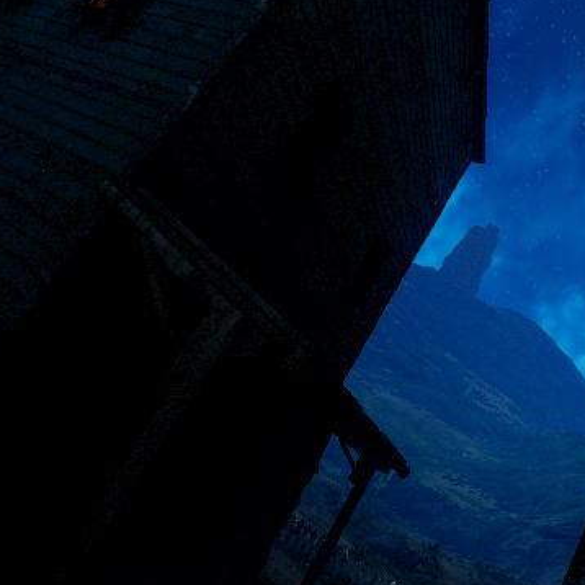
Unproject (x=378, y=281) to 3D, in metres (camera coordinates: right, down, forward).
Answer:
(1.78, -0.26, 10.95)

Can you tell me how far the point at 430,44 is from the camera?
8.33m

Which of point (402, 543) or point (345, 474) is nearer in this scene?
point (402, 543)

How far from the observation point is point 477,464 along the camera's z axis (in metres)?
62.7

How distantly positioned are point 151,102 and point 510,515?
54.0 m

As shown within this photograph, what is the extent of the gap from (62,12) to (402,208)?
6.77 metres

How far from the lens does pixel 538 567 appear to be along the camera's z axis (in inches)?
1511

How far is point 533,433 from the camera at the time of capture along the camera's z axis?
80.4 m

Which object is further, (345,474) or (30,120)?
(345,474)

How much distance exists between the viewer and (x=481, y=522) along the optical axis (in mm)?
47197

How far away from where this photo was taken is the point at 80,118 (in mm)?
5153

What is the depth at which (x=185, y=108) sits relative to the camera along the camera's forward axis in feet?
15.4

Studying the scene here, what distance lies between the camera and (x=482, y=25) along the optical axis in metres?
9.34

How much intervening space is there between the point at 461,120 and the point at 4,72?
882 cm

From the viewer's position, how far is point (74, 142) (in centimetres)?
501

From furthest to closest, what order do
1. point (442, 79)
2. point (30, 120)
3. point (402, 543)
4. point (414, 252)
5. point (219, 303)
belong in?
1. point (402, 543)
2. point (414, 252)
3. point (442, 79)
4. point (30, 120)
5. point (219, 303)

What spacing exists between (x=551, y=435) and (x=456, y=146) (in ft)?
253

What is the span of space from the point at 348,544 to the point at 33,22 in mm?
22617

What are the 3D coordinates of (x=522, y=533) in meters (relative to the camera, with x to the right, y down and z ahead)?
(18.79, 19.55, 44.80)

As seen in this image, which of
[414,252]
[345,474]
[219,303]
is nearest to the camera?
[219,303]

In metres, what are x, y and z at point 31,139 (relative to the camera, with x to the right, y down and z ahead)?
(-2.69, -1.59, 5.25)

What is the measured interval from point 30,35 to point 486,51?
8.09 metres

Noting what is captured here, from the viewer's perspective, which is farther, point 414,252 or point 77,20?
point 414,252
